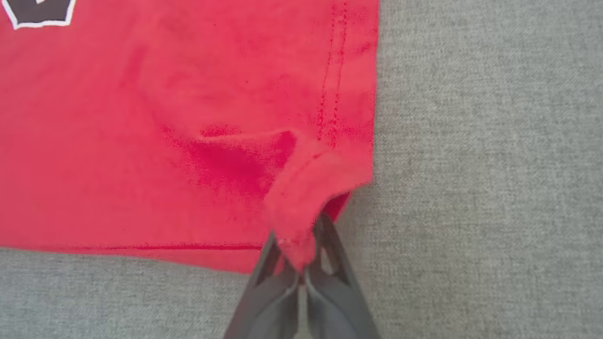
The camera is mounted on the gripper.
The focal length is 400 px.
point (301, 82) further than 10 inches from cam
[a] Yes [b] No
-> b
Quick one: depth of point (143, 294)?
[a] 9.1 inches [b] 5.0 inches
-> b
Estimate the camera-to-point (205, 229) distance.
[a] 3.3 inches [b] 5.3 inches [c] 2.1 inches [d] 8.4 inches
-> b
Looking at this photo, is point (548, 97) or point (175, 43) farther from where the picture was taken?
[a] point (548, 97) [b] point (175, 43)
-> b
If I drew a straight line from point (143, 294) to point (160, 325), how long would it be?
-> 0.5 inches
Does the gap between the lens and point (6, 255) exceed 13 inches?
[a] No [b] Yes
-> a
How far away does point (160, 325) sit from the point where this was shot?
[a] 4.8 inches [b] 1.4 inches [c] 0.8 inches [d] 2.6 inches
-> a
